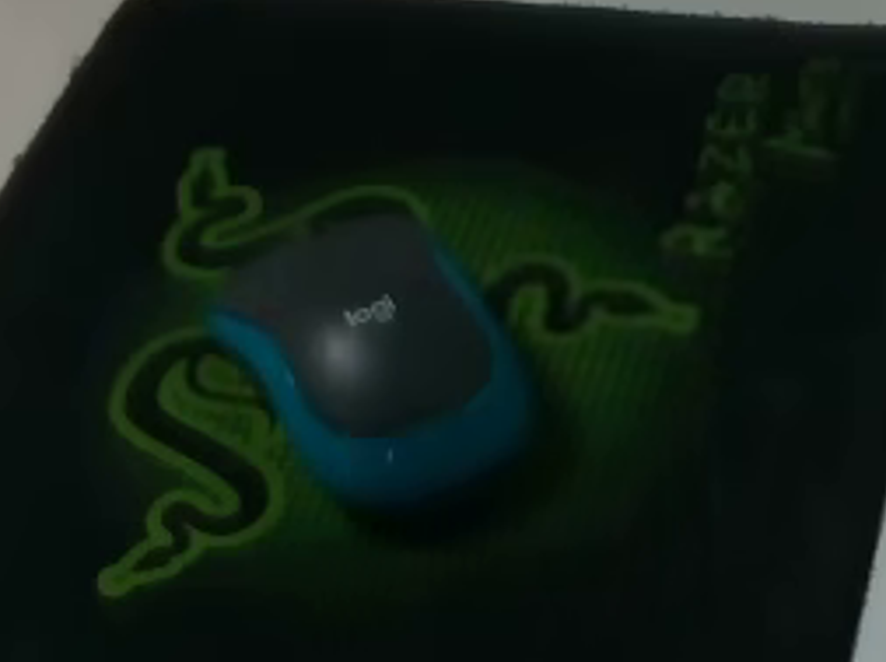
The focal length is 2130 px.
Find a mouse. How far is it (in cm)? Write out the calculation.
Position in the image: (397, 383)
Edges: (296, 241), (471, 490)
Apparent size = sqrt((471 - 296)^2 + (490 - 241)^2) = 304 px
Actual size ≈ 7.1 cm
Depth = focal length * actual size / apparent size = 2130 * 7.1 / 304 = 49.7 cm
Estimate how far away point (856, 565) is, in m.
0.465
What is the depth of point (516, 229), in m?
0.539
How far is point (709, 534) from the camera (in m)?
0.473
